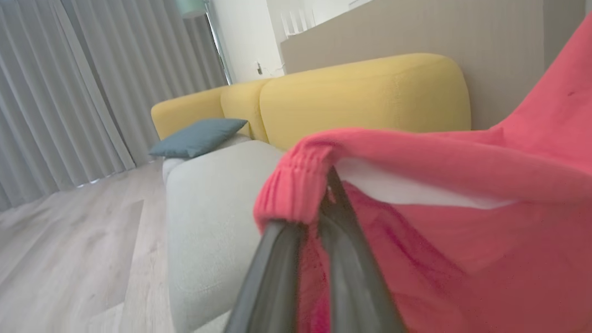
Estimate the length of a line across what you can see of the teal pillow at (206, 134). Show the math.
Physical span ≈ 49.7 cm
Edges: (165, 156), (237, 119)
Span in pixels = √((237 - 165)² + (156 - 119)²) = 81 px
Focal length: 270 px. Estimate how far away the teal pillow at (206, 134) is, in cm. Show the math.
Depth = focal length · physical span / span in pixels = 270 · 49.7 / 81 = 165.7 cm
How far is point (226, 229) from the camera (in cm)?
69.9
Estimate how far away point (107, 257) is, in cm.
139.1
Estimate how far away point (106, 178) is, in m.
3.035
